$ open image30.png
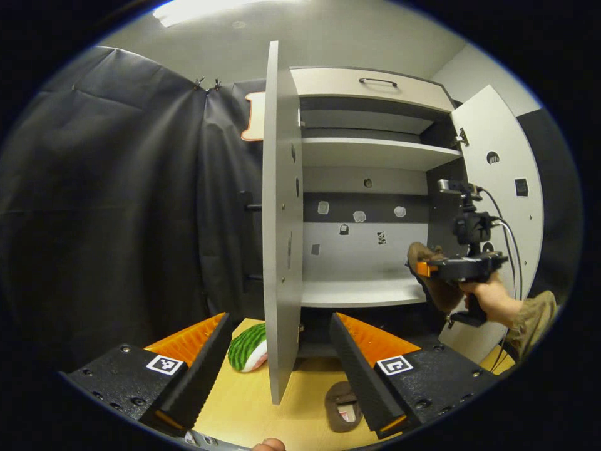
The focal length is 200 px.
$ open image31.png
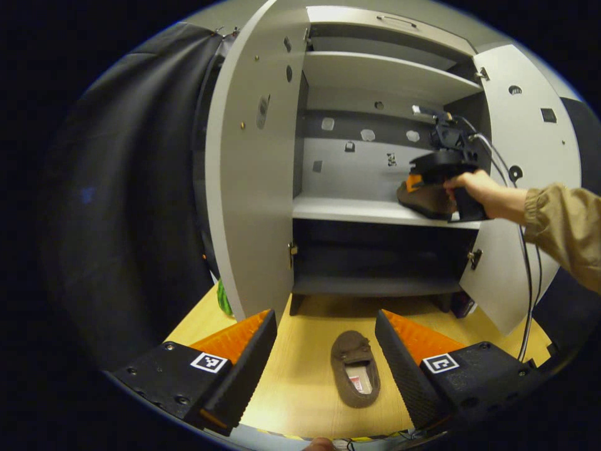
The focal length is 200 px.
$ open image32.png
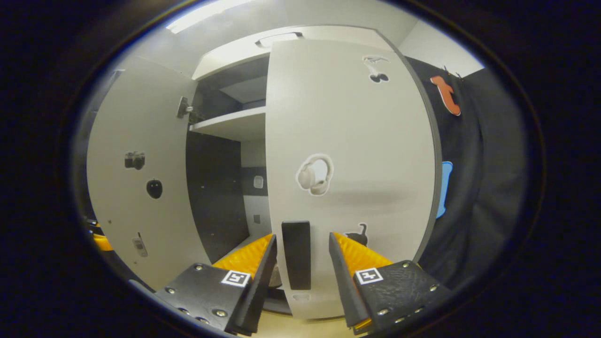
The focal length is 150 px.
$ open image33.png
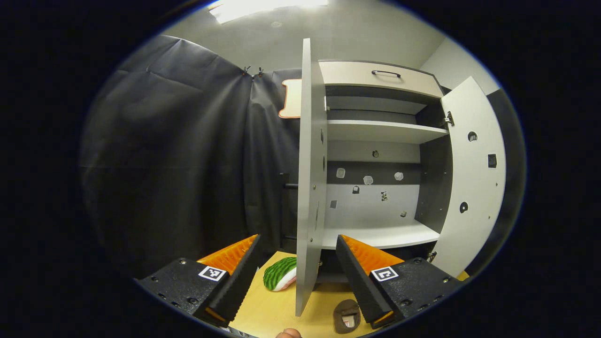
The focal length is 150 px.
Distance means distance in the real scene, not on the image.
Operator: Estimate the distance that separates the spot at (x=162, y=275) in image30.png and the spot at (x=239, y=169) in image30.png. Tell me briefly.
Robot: About 21.3 inches, straight-line.
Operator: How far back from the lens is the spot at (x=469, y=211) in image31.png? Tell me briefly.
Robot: About 8.5 inches from the camera.
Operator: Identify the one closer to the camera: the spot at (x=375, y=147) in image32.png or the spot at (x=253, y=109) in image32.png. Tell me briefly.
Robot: the spot at (x=375, y=147) in image32.png
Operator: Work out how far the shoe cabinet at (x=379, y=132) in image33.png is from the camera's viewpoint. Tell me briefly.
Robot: Roughly 18.4 inches.
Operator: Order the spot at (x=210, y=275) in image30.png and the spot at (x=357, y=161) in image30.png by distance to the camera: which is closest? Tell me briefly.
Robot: Should be the spot at (x=357, y=161) in image30.png.
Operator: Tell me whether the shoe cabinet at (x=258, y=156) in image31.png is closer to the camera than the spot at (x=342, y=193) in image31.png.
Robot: Yes.
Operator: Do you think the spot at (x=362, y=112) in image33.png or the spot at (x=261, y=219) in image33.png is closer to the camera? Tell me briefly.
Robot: Looks like the spot at (x=362, y=112) in image33.png.
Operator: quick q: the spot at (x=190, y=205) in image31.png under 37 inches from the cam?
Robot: Yes.
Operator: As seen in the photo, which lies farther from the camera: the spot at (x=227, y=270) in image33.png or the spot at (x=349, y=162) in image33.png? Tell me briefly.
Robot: The spot at (x=349, y=162) in image33.png is deeper.
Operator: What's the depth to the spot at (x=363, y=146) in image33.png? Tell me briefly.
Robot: Around 25.6 inches.
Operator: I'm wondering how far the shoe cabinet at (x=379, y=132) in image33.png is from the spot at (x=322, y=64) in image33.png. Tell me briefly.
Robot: About 13.8 inches apart.
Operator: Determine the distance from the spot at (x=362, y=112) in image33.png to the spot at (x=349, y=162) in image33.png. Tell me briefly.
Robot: About 11.5 inches, straight-line.
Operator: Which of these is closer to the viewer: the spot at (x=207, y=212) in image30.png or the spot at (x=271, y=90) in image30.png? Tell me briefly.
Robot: The spot at (x=271, y=90) in image30.png sits closer.
